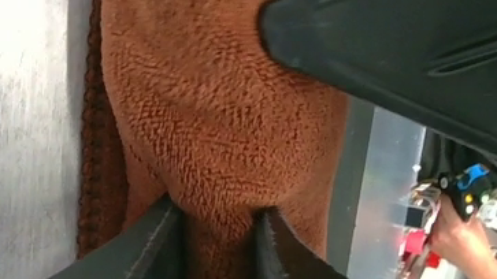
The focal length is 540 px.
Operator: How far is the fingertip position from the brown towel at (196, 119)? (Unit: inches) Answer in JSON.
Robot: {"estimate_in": 1.4}
